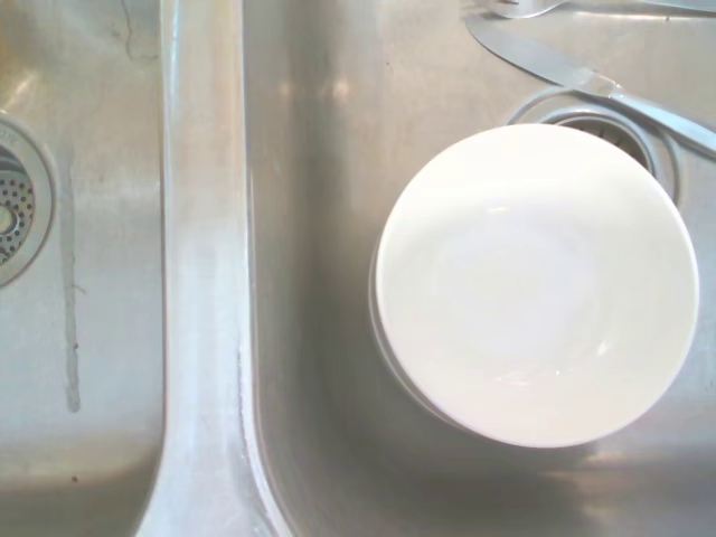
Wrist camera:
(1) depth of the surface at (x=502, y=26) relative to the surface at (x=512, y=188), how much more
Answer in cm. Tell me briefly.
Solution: 10.8 cm behind.
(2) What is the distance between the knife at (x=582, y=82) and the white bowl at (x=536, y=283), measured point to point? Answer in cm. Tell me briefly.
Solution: ~17.2 cm
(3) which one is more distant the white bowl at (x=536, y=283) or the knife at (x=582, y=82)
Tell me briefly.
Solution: Farther: the knife
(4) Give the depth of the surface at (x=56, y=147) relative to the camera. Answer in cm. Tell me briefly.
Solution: I'd estimate 43.3 cm.
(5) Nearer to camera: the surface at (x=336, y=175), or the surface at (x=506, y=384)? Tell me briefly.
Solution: The surface at (x=506, y=384), by the look of it.
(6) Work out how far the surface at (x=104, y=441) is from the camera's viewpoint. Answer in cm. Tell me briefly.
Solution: The camera is 42.1 cm from the surface at (x=104, y=441).
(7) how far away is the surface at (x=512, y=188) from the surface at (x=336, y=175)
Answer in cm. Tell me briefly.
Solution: It comes to 13.5 cm.
